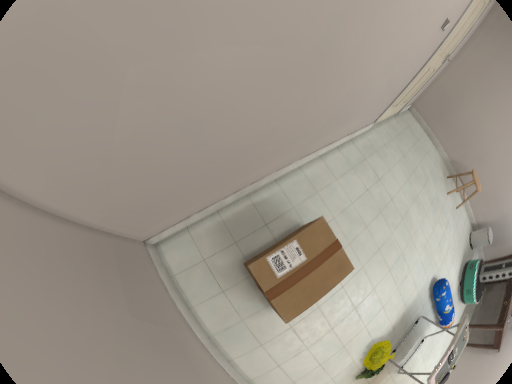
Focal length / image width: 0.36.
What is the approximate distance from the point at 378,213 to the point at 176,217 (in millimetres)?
1337

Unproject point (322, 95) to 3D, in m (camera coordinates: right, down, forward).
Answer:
(0.228, -0.331, 0.549)

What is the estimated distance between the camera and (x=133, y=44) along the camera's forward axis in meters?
0.15

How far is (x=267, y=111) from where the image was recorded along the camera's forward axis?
48.5 cm

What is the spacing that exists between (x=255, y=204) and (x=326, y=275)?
1.827 ft

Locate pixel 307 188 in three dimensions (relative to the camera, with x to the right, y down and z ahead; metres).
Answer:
(0.329, -0.022, 1.154)

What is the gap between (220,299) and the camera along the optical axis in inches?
34.06

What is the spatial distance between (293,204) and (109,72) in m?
1.06

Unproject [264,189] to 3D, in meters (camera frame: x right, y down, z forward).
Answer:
(0.051, -0.015, 1.112)

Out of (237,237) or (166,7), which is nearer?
(166,7)

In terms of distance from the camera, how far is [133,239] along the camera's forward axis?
2.349ft

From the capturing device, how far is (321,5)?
21.0 centimetres

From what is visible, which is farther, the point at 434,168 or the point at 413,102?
the point at 413,102

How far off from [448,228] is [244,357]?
236.2 centimetres

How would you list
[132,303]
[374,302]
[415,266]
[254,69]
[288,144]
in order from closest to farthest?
[254,69], [132,303], [288,144], [374,302], [415,266]

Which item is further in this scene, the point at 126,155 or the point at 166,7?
the point at 126,155

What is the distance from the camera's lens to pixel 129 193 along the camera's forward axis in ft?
1.43

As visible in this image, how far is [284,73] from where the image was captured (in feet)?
1.22

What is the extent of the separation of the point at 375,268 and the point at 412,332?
0.88 m

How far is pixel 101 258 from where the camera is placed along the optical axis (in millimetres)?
406

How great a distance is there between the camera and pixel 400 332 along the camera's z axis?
0.85 m

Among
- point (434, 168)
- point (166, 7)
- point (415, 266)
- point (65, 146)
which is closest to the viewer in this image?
point (166, 7)

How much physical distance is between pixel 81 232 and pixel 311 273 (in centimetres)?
86.0
